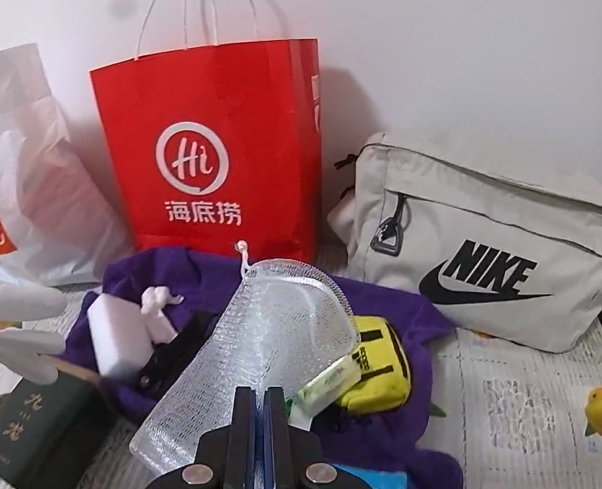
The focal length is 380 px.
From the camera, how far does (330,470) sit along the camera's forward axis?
0.244 ft

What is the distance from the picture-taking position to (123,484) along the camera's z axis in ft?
0.769

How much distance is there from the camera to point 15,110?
313 mm

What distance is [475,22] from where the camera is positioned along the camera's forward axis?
379 mm

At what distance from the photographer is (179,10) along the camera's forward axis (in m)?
0.409

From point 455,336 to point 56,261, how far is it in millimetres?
482

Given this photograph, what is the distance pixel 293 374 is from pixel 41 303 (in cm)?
14.1

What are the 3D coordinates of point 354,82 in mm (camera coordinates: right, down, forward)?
(70, -203, 444)

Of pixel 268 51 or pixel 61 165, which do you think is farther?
pixel 61 165

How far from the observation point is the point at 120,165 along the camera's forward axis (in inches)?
16.12

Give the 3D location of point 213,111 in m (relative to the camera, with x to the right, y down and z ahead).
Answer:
(-0.082, -0.133, 0.353)

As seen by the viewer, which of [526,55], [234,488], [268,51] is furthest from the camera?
[526,55]

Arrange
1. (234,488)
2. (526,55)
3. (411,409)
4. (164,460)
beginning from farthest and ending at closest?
(526,55)
(411,409)
(164,460)
(234,488)

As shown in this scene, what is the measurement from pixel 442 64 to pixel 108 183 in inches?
19.55

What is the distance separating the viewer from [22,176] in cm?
34.0

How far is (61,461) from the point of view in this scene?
20.9 cm

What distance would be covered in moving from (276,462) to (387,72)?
0.457 meters

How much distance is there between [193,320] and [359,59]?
0.364 metres

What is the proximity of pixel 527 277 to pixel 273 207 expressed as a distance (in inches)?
10.67

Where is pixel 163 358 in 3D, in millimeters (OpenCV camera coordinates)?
(-125, 103, 322)

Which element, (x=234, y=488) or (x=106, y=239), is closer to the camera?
(x=234, y=488)

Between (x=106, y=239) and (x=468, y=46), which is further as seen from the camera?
(x=106, y=239)

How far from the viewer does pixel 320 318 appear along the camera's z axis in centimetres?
13.3
